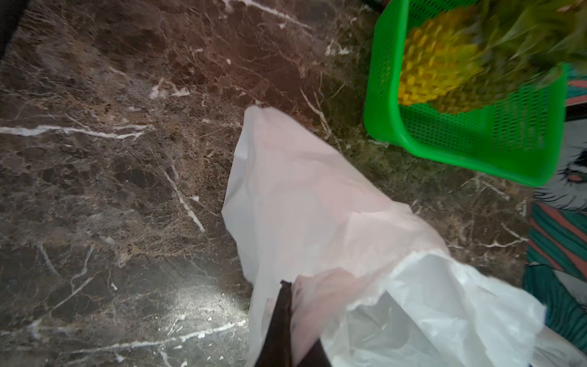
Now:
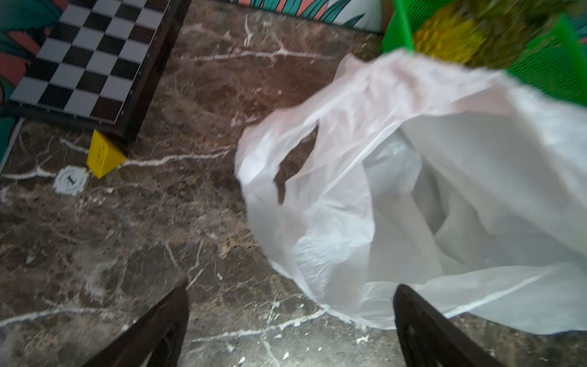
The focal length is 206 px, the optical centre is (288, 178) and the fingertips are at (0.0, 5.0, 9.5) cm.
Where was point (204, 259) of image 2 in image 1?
[94, 266]
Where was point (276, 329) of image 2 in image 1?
[177, 341]
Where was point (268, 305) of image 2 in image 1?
[171, 318]
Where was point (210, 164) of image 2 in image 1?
[113, 148]
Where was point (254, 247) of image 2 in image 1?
[163, 257]
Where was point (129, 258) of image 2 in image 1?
out of view
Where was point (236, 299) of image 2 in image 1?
[133, 311]
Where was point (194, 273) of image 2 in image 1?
[80, 282]
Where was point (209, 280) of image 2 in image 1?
[99, 290]
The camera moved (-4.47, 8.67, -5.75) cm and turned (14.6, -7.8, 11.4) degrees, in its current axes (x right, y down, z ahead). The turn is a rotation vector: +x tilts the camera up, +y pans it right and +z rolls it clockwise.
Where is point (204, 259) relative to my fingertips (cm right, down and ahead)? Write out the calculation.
In image 1: (94, 266)
Lens distortion: small
Without the rotation = (94, 266) rotated by (-14.6, 7.8, -11.4) degrees = (140, 361)
Disparity in y = 361 - 259 = 102 px
Pixels from centre = 361 - 178 = 183 px
Depth = (focal length × move down - pixels from centre × move ahead) / disparity = (206 × 8.67 - 183 × (-5.75)) / 102 = (1786.02 - (-1052.25)) / 102 = 2838.27 / 102 = 27.8 cm
Right of the camera ≈ -11.3 cm
Down from the camera ≈ 10.3 cm
From the fingertips = (right, down, depth) - fingertips = (-11.3, 10.3, 27.8) - (0.0, 5.0, 9.5) = (-11.3, 5.3, 18.3) cm
Would closing now pinch that exact spot? no
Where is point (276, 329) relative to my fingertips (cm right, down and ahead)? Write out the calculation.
In image 1: (177, 341)
Lens distortion: small
Without the rotation = (177, 341) rotated by (-14.6, 7.8, -11.4) degrees = (231, 458)
Disparity in y = 458 - 329 = 129 px
Pixels from centre = 458 - 178 = 280 px
Depth = (focal length × move down - pixels from centre × move ahead) / disparity = (206 × 8.67 - 280 × (-5.75)) / 129 = (1786.02 - (-1610)) / 129 = 3396.02 / 129 = 26.3 cm
Right of the camera ≈ -1.5 cm
Down from the camera ≈ 18.2 cm
From the fingertips = (right, down, depth) - fingertips = (-1.5, 18.2, 26.3) - (0.0, 5.0, 9.5) = (-1.5, 13.2, 16.8) cm
Would closing now pinch that exact spot? no
